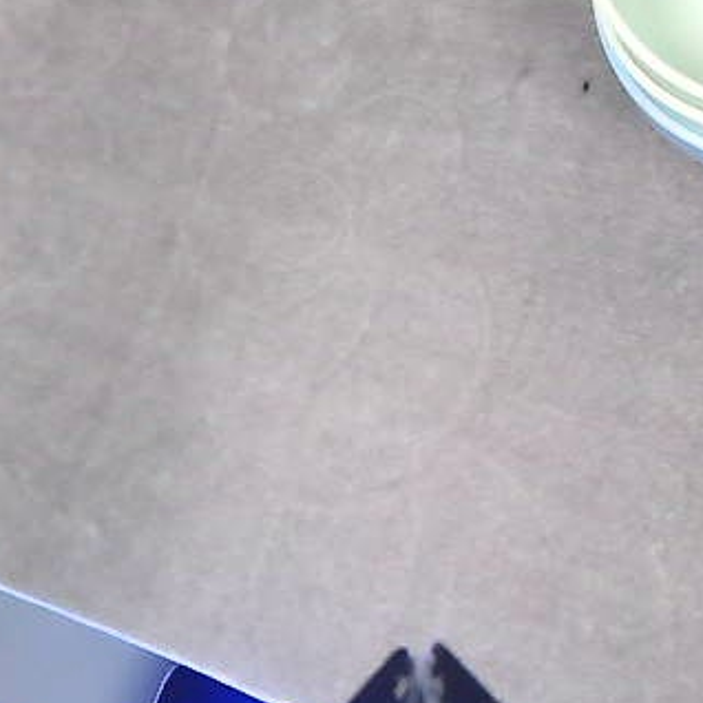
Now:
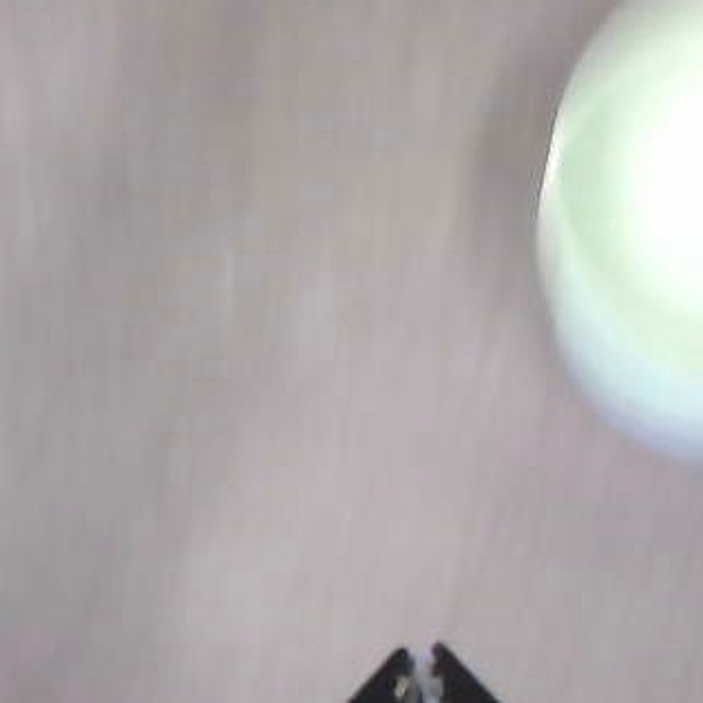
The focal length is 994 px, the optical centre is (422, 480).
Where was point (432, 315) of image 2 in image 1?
[450, 49]
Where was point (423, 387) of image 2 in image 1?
[444, 138]
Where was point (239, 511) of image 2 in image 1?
[250, 295]
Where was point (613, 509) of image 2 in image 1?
[666, 265]
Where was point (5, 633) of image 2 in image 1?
[17, 440]
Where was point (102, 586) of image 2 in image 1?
[112, 385]
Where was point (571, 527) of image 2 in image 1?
[619, 288]
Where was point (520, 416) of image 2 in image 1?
[558, 164]
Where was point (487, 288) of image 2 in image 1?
[513, 11]
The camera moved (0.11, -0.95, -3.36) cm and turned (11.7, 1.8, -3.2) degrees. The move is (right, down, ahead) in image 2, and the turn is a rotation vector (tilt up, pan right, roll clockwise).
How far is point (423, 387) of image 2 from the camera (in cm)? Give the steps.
Match in image 1: (444, 138)
Lens distortion: small
Without the rotation = (444, 138) rotated by (-11.7, -1.8, 3.2) degrees = (425, 354)
Parallax in y = 354 − 387 = -33 px
Pixels from centre = 354 − 480 = -126 px
Depth = (focal length × move down − pixels from centre × move ahead) ÷ parallax = (994 × (-0.95) − (-126) × (-3.36)) ÷ (-33) = (-944.3 − 423.36) ÷ (-33) = -1367.66 ÷ (-33) = 41.4 cm
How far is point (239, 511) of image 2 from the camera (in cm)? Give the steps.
Match in image 1: (250, 295)
Lens distortion: small
Without the rotation = (250, 295) rotated by (-11.7, -1.8, 3.2) degrees = (226, 489)
Parallax in y = 489 − 511 = -22 px
Pixels from centre = 489 − 480 = 9 px
Depth = (focal length × move down − pixels from centre × move ahead) ÷ parallax = (994 × (-0.95) − 9 × (-3.36)) ÷ (-22) = (-944.3 − (-30.24)) ÷ (-22) = -914.06 ÷ (-22) = 41.5 cm
